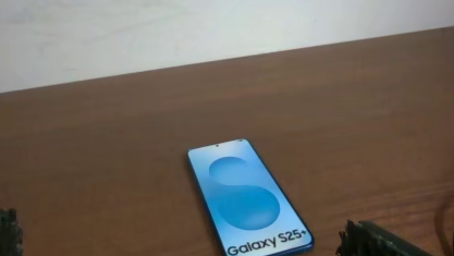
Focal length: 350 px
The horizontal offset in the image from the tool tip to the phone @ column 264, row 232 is 6.5 centimetres right.
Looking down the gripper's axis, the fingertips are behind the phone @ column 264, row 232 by 15.4 centimetres.
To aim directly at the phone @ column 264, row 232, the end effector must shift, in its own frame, down.
